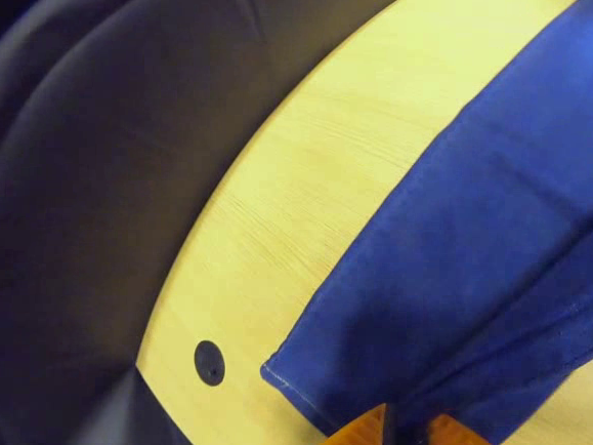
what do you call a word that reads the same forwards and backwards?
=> a palindrome
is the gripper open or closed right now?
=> it looks at least partly open, since there's a gap between the two fingertips.
The spot at pixel (277, 298) vs the spot at pixel (567, 346), which is nearer the lens? Answer in a sentence.
=> Of the spot at pixel (567, 346) and the spot at pixel (277, 298), the one nearer the lens is the spot at pixel (567, 346).
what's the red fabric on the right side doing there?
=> the fabric on the right is actually blue, not red, and it's just lying on the surface.
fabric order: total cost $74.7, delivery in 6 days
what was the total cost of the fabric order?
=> $74.7
What's the depth of the spot at pixel (502, 65) in this frame? Answer in a sentence.
=> The range from the camera to the spot at pixel (502, 65) is 24.2 cm.
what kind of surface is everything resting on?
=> it's a light, yellowish wooden tabletop with a curved edge.
Pick the nearer of the jeans at pixel (560, 203) and the wooden table at pixel (325, 172). Answer in a sentence.
=> Comparing how far the jeans at pixel (560, 203) and the wooden table at pixel (325, 172) are from the camera, the nearer is the jeans.
